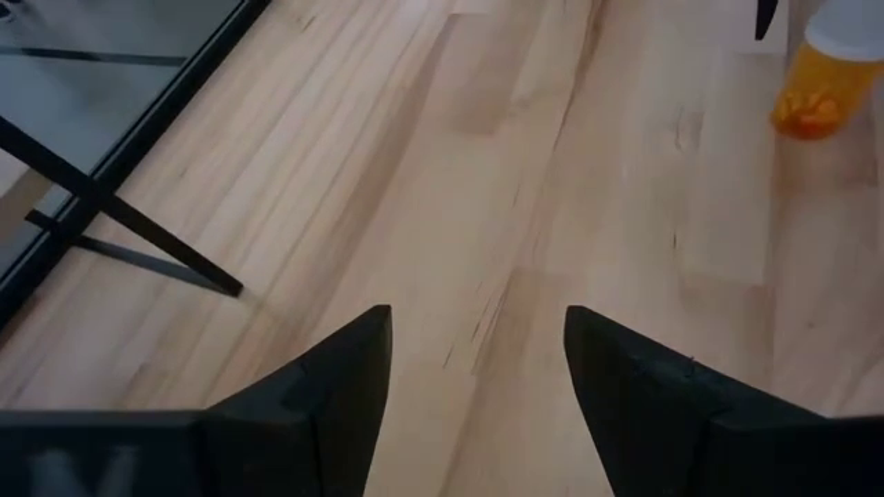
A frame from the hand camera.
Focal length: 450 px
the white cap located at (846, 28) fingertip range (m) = 0.27
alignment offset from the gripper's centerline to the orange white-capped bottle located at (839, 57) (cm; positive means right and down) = (20, -7)
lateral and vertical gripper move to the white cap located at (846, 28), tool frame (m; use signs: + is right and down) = (0.20, -0.09)
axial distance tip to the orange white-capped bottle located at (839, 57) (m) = 0.16
